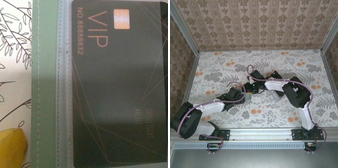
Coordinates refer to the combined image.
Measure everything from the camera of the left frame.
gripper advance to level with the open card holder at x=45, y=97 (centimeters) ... 0.9
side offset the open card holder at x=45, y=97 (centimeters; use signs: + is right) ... -3.6
